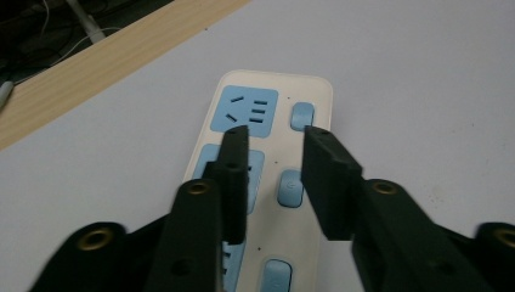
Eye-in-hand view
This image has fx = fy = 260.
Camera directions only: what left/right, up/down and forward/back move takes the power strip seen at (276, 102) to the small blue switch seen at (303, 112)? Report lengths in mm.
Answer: 14 millimetres right, then 6 millimetres down, then 6 millimetres back
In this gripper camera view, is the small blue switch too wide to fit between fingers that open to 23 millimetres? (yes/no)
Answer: no
